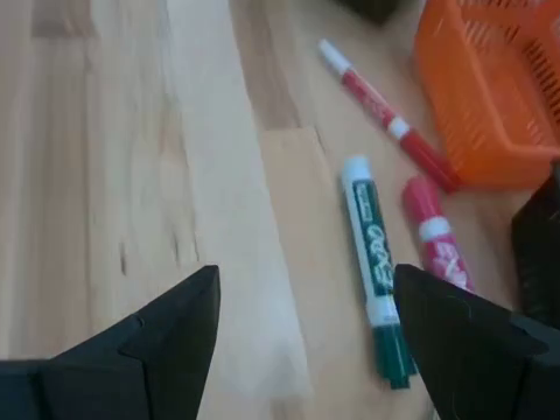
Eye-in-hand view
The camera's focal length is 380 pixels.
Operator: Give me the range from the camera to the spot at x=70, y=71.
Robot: 230 millimetres.
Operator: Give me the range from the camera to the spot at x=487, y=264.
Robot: 221 millimetres.
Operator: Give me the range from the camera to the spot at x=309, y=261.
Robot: 204 millimetres.
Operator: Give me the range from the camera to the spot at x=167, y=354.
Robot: 67 millimetres.
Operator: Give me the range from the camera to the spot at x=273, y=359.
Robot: 179 millimetres.
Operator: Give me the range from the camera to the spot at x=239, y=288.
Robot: 191 millimetres.
